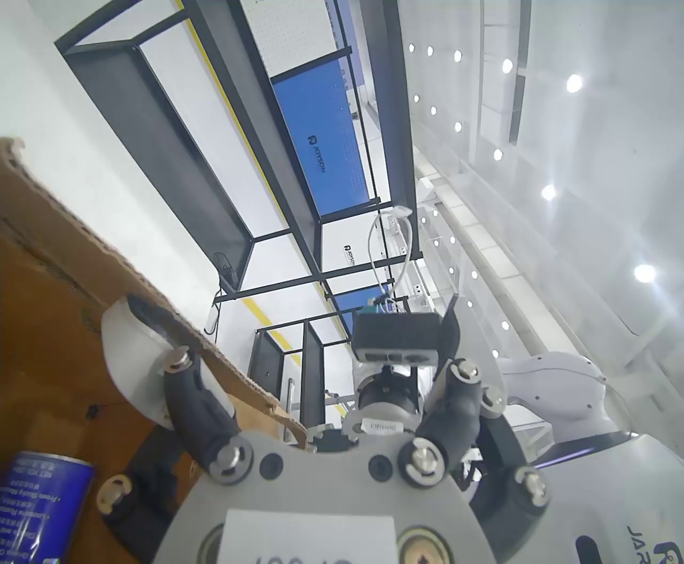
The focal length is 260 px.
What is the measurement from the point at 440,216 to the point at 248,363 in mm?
4930

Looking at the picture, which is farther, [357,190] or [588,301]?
[588,301]

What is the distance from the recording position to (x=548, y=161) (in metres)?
3.97

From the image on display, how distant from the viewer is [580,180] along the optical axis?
361.6cm

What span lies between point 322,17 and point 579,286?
5170 millimetres

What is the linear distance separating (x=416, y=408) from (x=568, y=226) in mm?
5631

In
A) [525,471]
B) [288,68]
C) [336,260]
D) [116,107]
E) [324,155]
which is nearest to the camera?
[525,471]

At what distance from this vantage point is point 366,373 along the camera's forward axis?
0.27m

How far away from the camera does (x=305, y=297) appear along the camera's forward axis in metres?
3.10

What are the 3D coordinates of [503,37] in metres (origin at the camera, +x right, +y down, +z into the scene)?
(2.546, -3.588, 3.325)

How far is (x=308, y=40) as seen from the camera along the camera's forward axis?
2.02 m

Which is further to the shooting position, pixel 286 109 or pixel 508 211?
pixel 508 211

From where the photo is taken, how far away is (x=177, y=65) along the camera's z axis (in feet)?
5.71

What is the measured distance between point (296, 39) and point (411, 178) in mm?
2279

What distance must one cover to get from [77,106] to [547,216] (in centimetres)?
601.4

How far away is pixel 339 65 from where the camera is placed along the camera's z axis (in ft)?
7.07

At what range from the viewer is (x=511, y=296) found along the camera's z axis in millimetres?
4503

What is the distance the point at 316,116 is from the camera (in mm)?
2429

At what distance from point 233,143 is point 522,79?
13.776ft

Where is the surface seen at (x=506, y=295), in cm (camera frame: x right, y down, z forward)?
(323.0, 15.1, 450.7)

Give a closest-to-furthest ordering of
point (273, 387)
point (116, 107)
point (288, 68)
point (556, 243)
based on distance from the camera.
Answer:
point (116, 107) < point (273, 387) < point (288, 68) < point (556, 243)

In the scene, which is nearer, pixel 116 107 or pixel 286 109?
pixel 116 107

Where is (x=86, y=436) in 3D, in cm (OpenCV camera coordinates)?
(-23.2, 14.5, 22.7)
